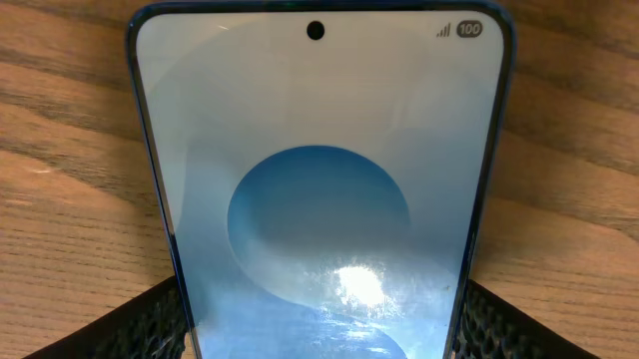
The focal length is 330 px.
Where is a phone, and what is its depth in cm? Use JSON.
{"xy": [320, 104], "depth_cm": 6.8}
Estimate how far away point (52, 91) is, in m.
0.074
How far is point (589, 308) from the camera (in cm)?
9.8
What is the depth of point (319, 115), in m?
0.069
